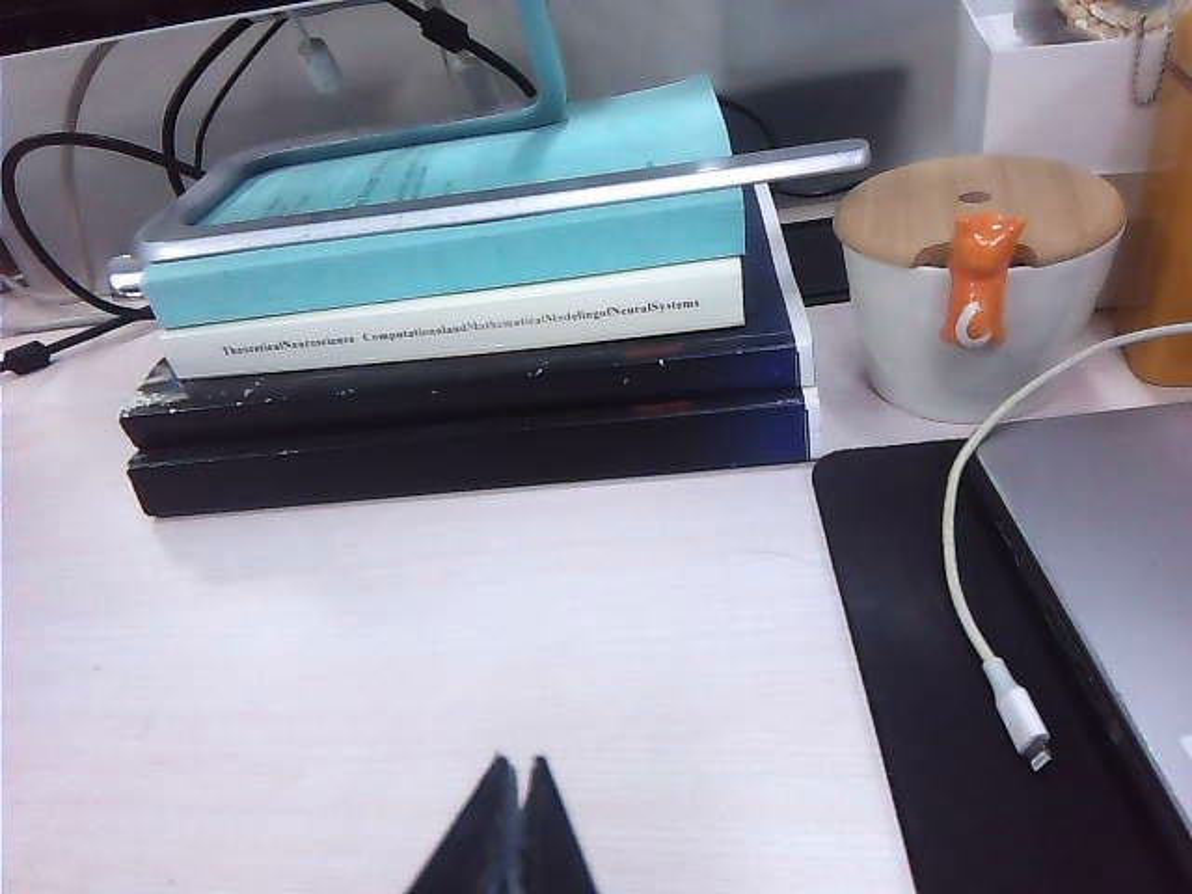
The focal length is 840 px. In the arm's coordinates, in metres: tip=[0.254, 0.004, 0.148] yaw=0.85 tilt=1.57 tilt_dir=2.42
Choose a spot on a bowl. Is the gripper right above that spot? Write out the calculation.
Bowl: pixel (978, 280)
Spot straight below the gripper: below the picture
Offset right in the picture ≈ 0.128 m
Offset up in the picture ≈ 0.221 m
Picture right, in the arm's axes = (cos(yaw), sin(yaw)) = (cos(0.85), sin(0.85)) = (0.660, 0.751)
Picture up, in the arm's axes = (-sin(yaw), cos(yaw)) = (-0.751, 0.660)
Move = offset right × picture right + offset up × picture up = 0.128 × (0.660, 0.751) + 0.221 × (-0.751, 0.660) = (-0.081, 0.242) m
Goal = tip + move = (0.254, 0.004) + (-0.081, 0.242) = (0.173, 0.246) m
Distance to move = √((-0.081)² + 0.242²) = 0.255 m
Lined up (within 0.02 m)? 0.255 ≥ 0.02, so no
